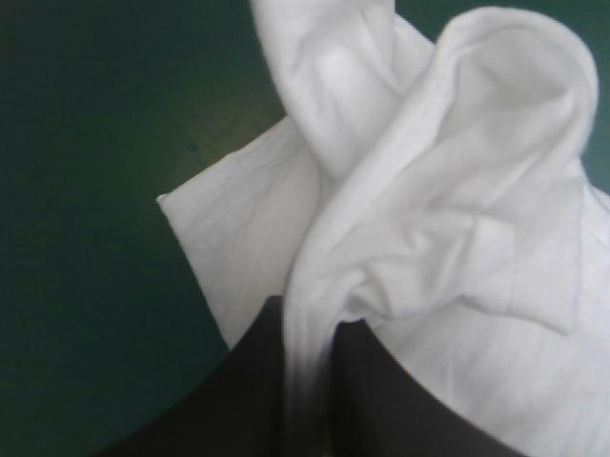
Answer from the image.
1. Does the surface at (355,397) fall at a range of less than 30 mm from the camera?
No
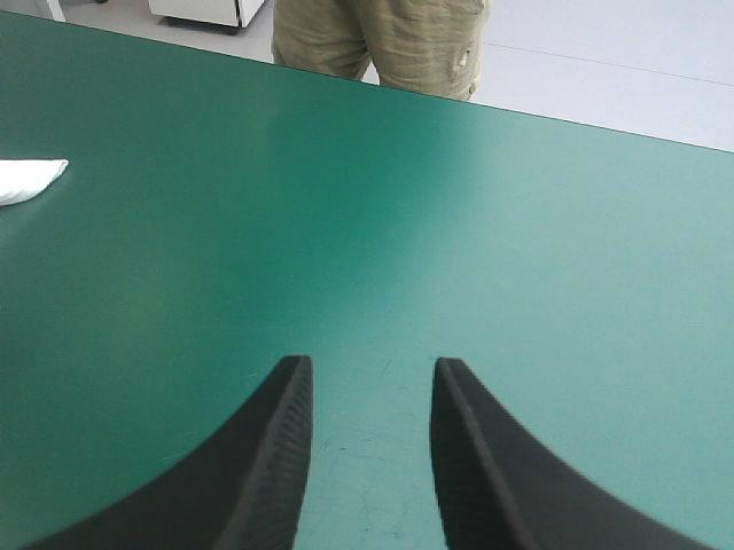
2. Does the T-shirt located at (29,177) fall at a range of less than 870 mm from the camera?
Yes
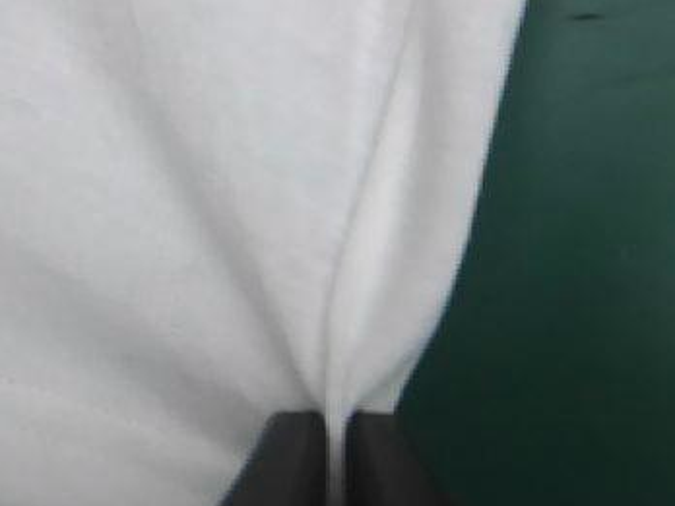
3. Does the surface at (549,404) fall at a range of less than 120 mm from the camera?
No
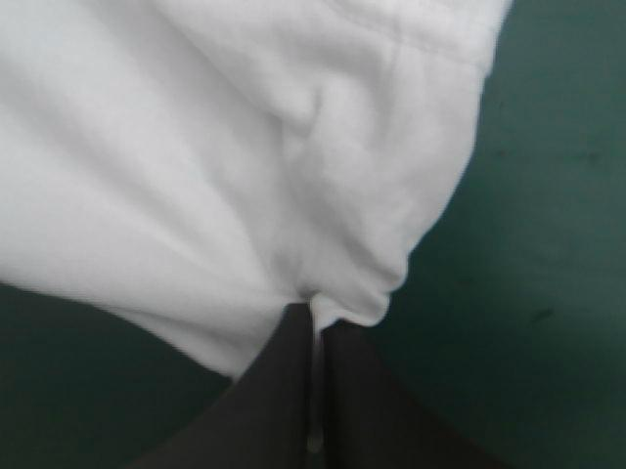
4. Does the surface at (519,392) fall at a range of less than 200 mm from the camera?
Yes
